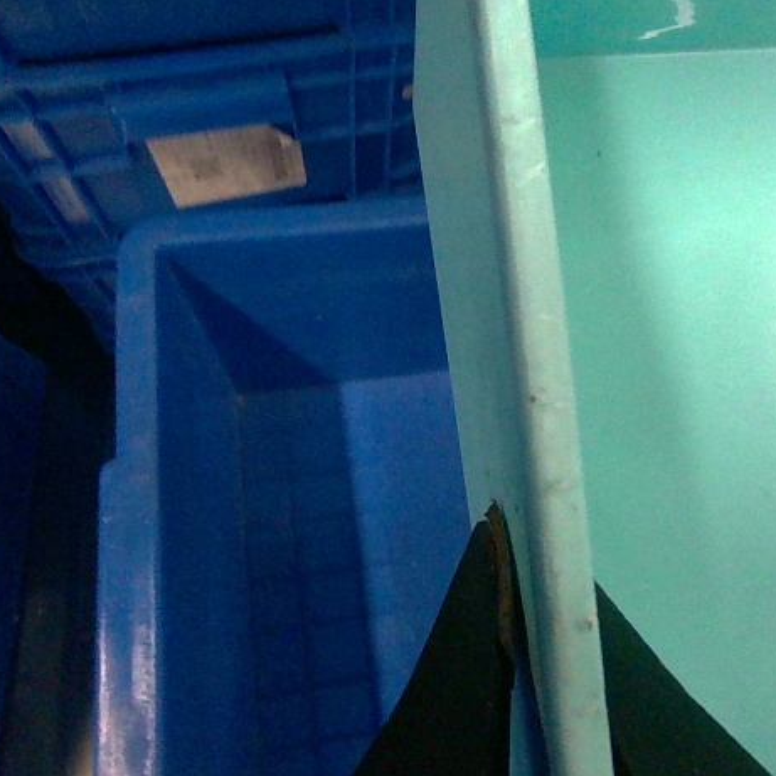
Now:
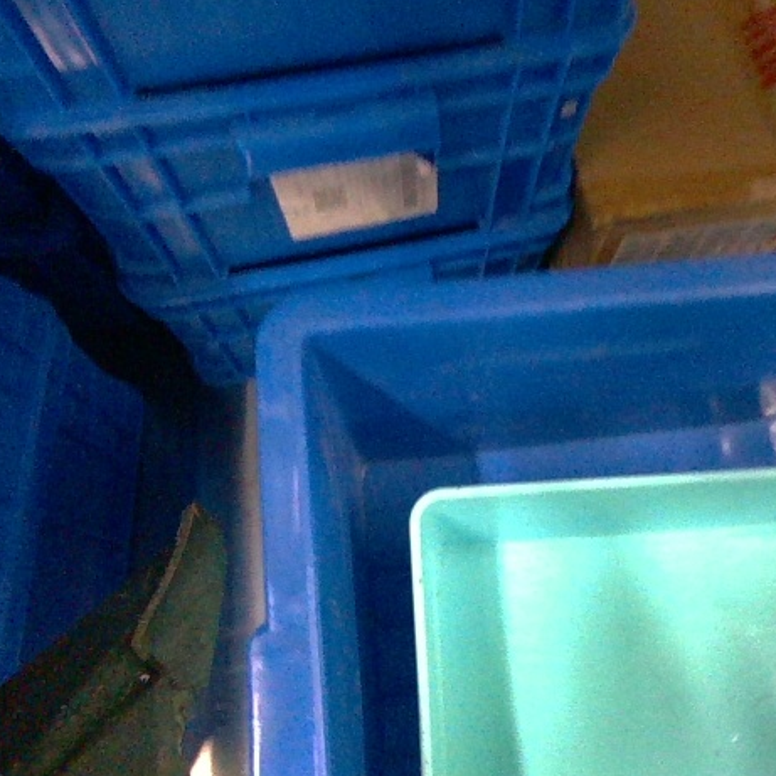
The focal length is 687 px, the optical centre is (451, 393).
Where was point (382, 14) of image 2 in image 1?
[231, 2]
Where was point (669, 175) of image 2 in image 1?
hidden
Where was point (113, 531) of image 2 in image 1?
[15, 484]
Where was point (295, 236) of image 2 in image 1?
[179, 203]
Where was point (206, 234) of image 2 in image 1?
[94, 199]
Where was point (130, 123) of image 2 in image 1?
[12, 88]
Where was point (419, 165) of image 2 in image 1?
[282, 138]
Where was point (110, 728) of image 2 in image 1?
on the gripper
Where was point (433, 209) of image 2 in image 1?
[303, 181]
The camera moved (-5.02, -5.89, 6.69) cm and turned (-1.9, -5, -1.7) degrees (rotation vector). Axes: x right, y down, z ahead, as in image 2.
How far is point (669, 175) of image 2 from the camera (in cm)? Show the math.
In image 1: hidden, so can't triangulate
Estimated depth ≈ 49.3 cm
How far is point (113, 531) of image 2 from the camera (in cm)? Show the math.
In image 1: (15, 484)
Lens distortion: small
Without the rotation = (15, 484) rotated by (1.9, 5, 1.7) degrees = (94, 446)
Shift in y = 446 − 531 = -85 px
Pixels from centre = 446 − 393 = 53 px
Depth = (focal length × move down − pixels from centre × move ahead) / shift = (687 × (-5.89) − 53 × 6.69) / (-85) = (-4046.43 − 354.57) / (-85) = -4401 / (-85) = 51.8 cm
